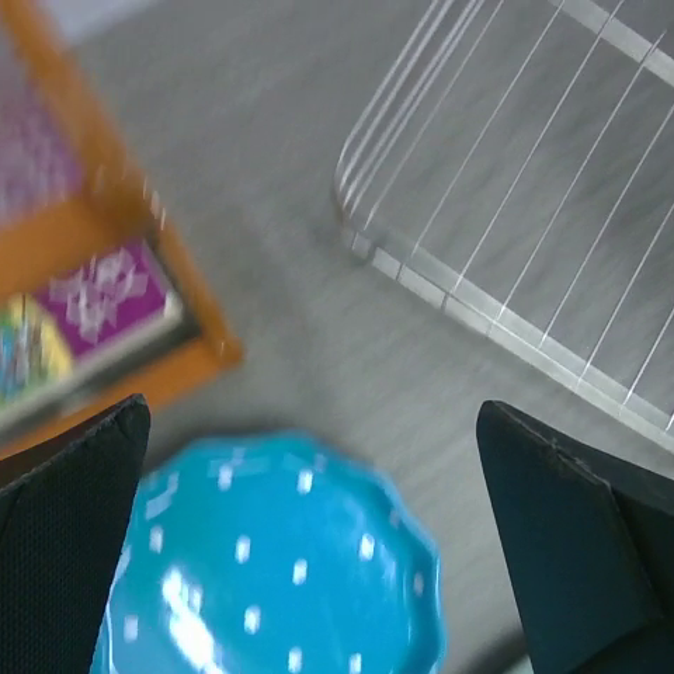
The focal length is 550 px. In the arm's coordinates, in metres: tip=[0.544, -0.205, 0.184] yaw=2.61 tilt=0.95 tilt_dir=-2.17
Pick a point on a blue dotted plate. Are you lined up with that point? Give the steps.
Blue dotted plate: pixel (274, 558)
Spot straight below the gripper: (293, 393)
Error right in the image ~ -0.011 m
Error up in the image ~ -0.090 m
Image right, in the arm's axes = (cos(yaw), sin(yaw)) = (cos(2.61), sin(2.61)) = (-0.862, 0.507)
Image up, in the arm's axes = (-sin(yaw), cos(yaw)) = (-0.507, -0.862)
Move = error right * image right + error up * image up = -0.011 * (-0.862, 0.507) + (-0.090) * (-0.507, -0.862) = (0.055, 0.072) m
Goal = tip + move = (0.544, -0.205) + (0.055, 0.072) = (0.599, -0.133) m
Distance to move = sqrt(0.055**2 + 0.072**2) = 0.091 m
Lined up (within 0.02 m)? 0.091 >= 0.02, so no
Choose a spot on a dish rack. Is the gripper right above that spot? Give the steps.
Dish rack: pixel (560, 181)
Spot straight below the gripper: (293, 393)
Error right in the image ~ 0.166 m
Error up in the image ~ 0.130 m
Image right, in the arm's axes = (cos(yaw), sin(yaw)) = (cos(2.61), sin(2.61)) = (-0.862, 0.507)
Image up, in the arm's axes = (-sin(yaw), cos(yaw)) = (-0.507, -0.862)
Move = error right * image right + error up * image up = 0.166 * (-0.862, 0.507) + 0.130 * (-0.507, -0.862) = (-0.209, -0.028) m
Goal = tip + move = (0.544, -0.205) + (-0.209, -0.028) = (0.335, -0.233) m
Distance to move = sqrt((-0.209)**2 + (-0.028)**2) = 0.211 m
Lined up (within 0.02 m)? 0.211 >= 0.02, so no
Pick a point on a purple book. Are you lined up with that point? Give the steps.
Purple book: pixel (2, 155)
Spot straight below the gripper: (293, 393)
Error right in the image ~ -0.142 m
Error up in the image ~ 0.115 m
Image right, in the arm's axes = (cos(yaw), sin(yaw)) = (cos(2.61), sin(2.61)) = (-0.862, 0.507)
Image up, in the arm's axes = (-sin(yaw), cos(yaw)) = (-0.507, -0.862)
Move = error right * image right + error up * image up = -0.142 * (-0.862, 0.507) + 0.115 * (-0.507, -0.862) = (0.064, -0.171) m
Goal = tip + move = (0.544, -0.205) + (0.064, -0.171) = (0.608, -0.376) m
Distance to move = sqrt(0.064**2 + (-0.171)**2) = 0.183 m
Lined up (within 0.02 m)? 0.183 >= 0.02, so no
